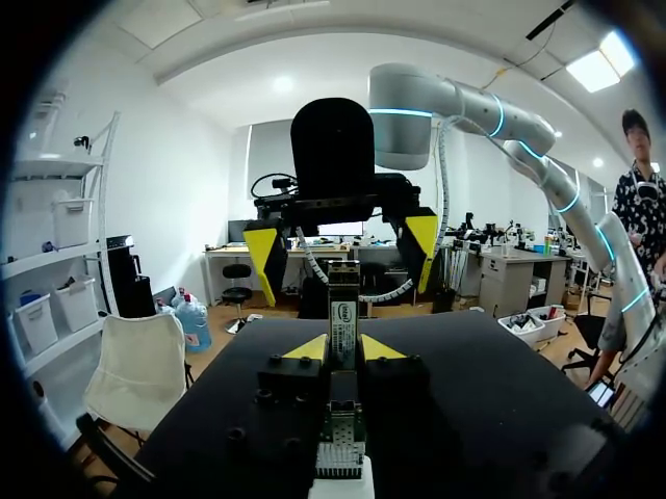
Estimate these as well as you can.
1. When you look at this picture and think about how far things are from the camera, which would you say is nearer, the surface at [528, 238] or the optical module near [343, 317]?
optical module near [343, 317]
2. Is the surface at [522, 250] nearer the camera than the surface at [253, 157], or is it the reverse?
surface at [522, 250]
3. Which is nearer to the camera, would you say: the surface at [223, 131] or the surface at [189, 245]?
surface at [189, 245]
